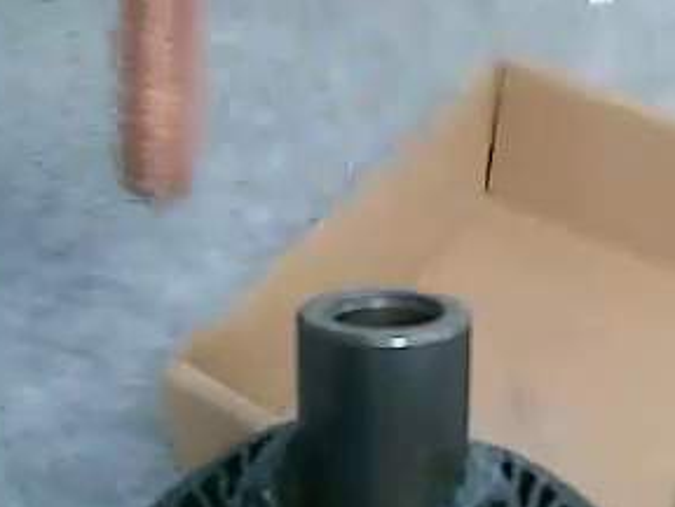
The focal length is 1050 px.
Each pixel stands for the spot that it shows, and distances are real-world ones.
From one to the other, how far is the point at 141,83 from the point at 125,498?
170mm

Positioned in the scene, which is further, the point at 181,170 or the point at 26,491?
the point at 26,491

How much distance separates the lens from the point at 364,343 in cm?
10.5

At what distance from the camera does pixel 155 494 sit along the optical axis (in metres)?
0.266

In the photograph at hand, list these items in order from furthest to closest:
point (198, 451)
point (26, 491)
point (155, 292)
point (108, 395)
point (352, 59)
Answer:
point (352, 59)
point (155, 292)
point (108, 395)
point (26, 491)
point (198, 451)

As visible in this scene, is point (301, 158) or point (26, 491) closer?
point (26, 491)

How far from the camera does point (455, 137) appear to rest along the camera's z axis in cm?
30.4

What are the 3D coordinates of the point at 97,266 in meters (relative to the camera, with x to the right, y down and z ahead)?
(-0.071, 0.004, 0.324)

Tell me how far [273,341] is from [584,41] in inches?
8.61

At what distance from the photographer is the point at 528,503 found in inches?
4.32

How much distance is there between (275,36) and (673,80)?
0.155 meters

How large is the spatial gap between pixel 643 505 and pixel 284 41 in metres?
0.233

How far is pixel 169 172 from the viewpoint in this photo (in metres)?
0.122

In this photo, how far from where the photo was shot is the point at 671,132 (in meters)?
0.290

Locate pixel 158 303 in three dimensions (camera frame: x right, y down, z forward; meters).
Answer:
(-0.052, 0.015, 0.313)

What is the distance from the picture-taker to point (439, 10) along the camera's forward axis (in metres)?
0.430

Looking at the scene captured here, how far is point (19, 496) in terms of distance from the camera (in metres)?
0.266
